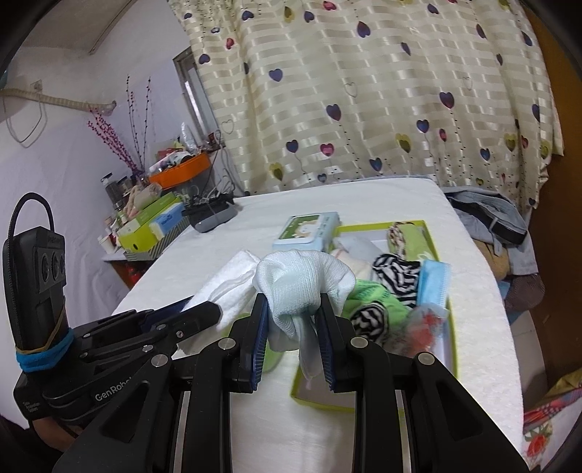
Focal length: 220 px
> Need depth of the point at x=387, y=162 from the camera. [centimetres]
It's roughly 68.7 cm from the lens.
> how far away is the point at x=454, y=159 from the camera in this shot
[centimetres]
62.8 cm.
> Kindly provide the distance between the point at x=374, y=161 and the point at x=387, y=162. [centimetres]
~5.3 cm
